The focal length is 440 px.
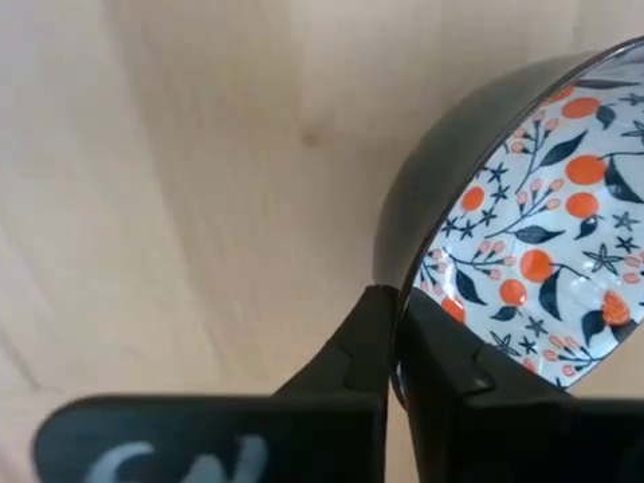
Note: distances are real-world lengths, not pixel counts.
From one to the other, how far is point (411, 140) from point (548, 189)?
5.4cm

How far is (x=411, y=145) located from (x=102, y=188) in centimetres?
9.8

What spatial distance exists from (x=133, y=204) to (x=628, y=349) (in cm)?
24.7

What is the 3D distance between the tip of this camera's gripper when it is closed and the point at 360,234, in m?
0.054

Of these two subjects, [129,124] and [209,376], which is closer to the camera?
[129,124]

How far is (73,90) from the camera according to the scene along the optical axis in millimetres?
122

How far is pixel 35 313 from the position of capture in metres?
0.147

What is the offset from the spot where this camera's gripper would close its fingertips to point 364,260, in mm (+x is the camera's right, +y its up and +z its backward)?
(-3, 12, -55)

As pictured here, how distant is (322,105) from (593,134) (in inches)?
3.58

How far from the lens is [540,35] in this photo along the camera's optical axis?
0.139 metres

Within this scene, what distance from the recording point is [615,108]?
13.0cm

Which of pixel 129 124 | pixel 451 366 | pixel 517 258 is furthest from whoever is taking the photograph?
pixel 517 258

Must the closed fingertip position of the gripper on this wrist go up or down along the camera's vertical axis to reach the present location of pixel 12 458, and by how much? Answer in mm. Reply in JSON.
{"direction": "down", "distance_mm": 62}

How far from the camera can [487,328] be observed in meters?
0.157

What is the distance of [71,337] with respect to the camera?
0.503 feet

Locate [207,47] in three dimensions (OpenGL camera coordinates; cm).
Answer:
(-3.2, 5.4, -12.3)

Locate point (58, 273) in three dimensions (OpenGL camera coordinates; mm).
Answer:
(-83, -10, -143)

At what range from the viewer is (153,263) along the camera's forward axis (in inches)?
5.81

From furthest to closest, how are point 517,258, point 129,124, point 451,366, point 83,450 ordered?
1. point 517,258
2. point 129,124
3. point 451,366
4. point 83,450

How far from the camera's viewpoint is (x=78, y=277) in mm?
145

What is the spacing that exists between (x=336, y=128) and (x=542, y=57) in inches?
2.98

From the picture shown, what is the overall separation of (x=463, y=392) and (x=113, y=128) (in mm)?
117

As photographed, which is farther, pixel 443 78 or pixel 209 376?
pixel 209 376

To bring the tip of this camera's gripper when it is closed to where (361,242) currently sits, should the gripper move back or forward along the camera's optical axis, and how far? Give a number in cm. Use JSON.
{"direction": "forward", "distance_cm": 5.1}

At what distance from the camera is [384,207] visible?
0.495 ft

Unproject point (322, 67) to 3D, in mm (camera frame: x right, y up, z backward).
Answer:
(1, 52, -131)

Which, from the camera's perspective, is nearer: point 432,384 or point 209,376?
point 432,384
